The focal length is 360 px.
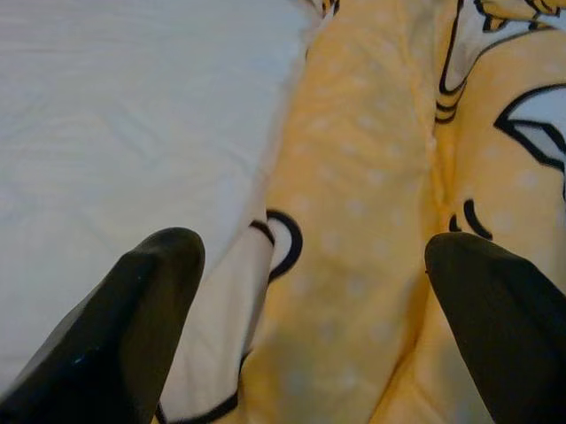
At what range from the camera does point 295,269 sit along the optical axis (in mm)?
180

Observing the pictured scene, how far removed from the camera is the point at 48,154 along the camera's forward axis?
305 mm

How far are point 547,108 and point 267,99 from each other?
0.228 metres

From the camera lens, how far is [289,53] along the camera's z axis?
411mm

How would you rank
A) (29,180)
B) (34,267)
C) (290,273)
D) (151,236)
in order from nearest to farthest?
(151,236) → (290,273) → (34,267) → (29,180)

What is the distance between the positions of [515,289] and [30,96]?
17.16 inches

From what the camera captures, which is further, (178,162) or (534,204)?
(178,162)

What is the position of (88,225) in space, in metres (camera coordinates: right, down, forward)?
(-0.140, 0.010, 0.260)

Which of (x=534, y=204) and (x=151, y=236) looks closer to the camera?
(x=151, y=236)

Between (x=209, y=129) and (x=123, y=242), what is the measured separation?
0.127 metres

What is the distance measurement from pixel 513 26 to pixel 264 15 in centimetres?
30.3

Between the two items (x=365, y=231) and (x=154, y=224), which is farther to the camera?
(x=154, y=224)

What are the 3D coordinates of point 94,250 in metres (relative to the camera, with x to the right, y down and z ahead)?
(-0.129, 0.026, 0.248)

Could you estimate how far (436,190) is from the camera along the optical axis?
0.232 metres

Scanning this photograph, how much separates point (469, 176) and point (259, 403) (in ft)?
0.544

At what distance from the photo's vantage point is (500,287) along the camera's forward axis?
0.071 m

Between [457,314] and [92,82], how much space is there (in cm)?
40.7

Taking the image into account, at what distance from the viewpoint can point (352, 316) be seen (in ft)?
0.595

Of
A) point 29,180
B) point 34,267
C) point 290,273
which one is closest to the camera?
point 290,273

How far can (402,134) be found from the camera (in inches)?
9.65

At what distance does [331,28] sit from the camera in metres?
0.313

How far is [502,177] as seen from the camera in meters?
0.194

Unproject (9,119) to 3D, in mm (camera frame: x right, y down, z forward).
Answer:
(-253, -85, 336)
